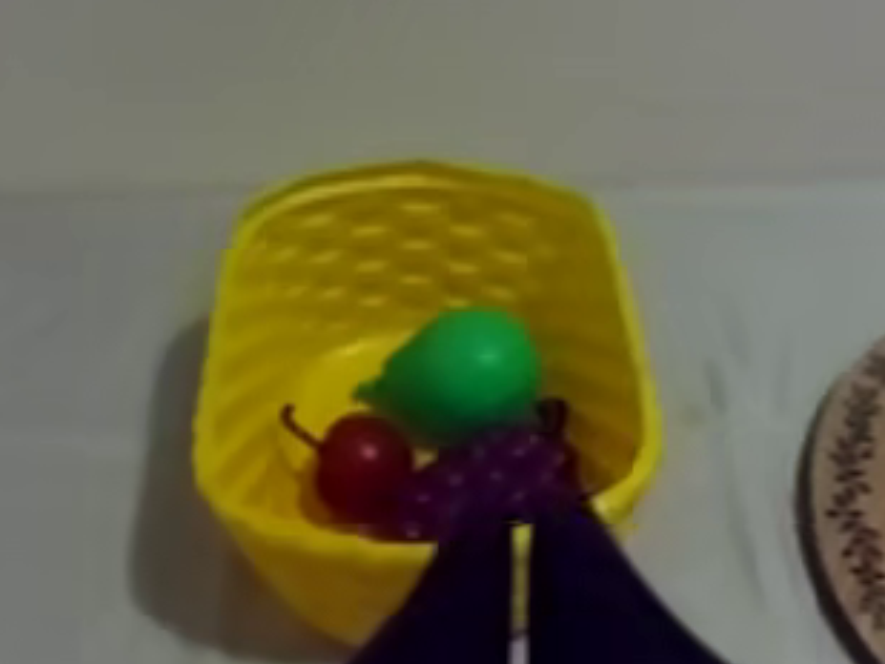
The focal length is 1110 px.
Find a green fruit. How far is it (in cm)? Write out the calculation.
Pixel: (459, 384)
Opposite edges: (413, 430), (519, 325)
Apparent size = √((519 - 413)² + (430 - 325)²) = 149 px
Real size ≈ 7.4 cm
Distance = focal length · real size / apparent size = 1110 · 7.4 / 149 = 55.1 cm
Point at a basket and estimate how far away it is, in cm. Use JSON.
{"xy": [370, 247], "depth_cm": 58.7}
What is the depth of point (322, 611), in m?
0.446
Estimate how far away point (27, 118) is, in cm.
70.1
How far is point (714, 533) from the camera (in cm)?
53.0
